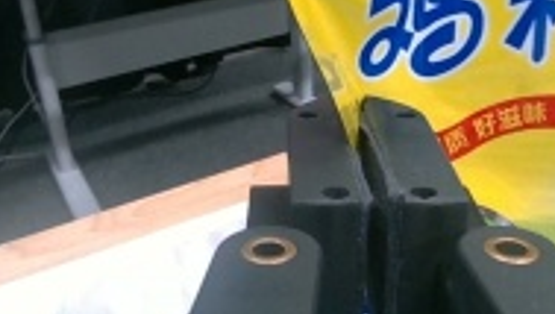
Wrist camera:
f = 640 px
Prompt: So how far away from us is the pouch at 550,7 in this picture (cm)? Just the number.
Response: 11

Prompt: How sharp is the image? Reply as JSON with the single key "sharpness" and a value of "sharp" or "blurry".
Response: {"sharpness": "blurry"}

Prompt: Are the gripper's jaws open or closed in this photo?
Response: Closed or nearly closed

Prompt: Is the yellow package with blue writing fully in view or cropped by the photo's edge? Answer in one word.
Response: Cropped

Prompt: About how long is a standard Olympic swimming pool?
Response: A standard Olympic swimming pool is 50 metres long.

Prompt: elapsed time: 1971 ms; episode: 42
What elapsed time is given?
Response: 1971 ms

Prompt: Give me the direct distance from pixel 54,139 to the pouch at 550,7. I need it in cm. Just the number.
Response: 163

